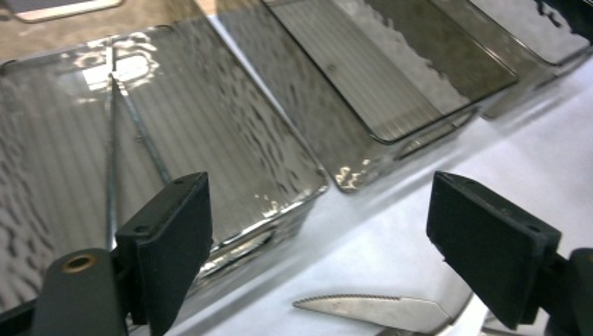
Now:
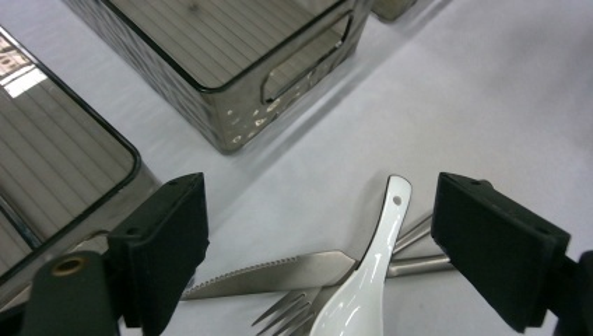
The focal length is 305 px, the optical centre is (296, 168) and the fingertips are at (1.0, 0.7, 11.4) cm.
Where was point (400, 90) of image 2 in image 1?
[494, 178]
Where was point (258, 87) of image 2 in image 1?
[401, 148]
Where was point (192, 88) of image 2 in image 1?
[365, 136]
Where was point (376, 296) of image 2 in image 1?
out of view
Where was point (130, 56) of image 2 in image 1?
[288, 93]
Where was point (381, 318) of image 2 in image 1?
out of view
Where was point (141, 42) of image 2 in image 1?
[324, 88]
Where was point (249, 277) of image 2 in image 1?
[352, 304]
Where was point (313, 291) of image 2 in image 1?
[406, 334]
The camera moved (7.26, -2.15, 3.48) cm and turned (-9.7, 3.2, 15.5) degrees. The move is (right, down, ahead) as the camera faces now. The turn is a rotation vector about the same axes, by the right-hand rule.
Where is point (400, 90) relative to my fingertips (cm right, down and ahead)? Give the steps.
In image 1: (494, 178)
Lens distortion: small
Corrected for the turn = (494, 178) rotated by (9.7, -3.2, -15.5) degrees = (464, 76)
Parallax in x = 464 − 400 = 64 px
Pixels from centre = 464 − 296 = 168 px
Depth = (focal length × move right − pixels from centre × move ahead) / parallax = (305 × 7.26 − 168 × 3.48) / 64 = (2214.3 − 584.64) / 64 = 1629.66 / 64 = 25.5 cm
Right of the camera = (x − centre x) × depth / focal length = (400 − 296) × 25.5 / 305 = 8.7 cm
Down from the camera = (y − centre y) × depth / focal length = (90 − 168) × 25.5 / 305 = -6.5 cm
Offset = (right, down, depth) − fingertips = (8.7, -6.5, 25.5) − (1.0, 0.7, 11.4) = (7.7, -7.2, 14.1) cm
Between the fingers? no
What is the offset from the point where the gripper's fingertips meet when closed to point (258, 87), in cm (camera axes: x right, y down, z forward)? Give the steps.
In image 1: (401, 148)
Lens distortion: small
Corrected for the turn = (401, 148) rotated by (9.7, -3.2, -15.5) degrees = (369, 71)
Parallax in x = 369 − 258 = 111 px
Pixels from centre = 369 − 296 = 73 px
Depth = (focal length × move right − pixels from centre × move ahead) / parallax = (305 × 7.26 − 73 × 3.48) / 111 = (2214.3 − 254.04) / 111 = 1960.26 / 111 = 17.7 cm
Right of the camera = (x − centre x) × depth / focal length = (258 − 296) × 17.7 / 305 = -2.2 cm
Down from the camera = (y − centre y) × depth / focal length = (87 − 168) × 17.7 / 305 = -4.7 cm
Offset = (right, down, depth) − fingertips = (-2.2, -4.7, 17.7) − (1.0, 0.7, 11.4) = (-3.2, -5.4, 6.3) cm
Between the fingers? no
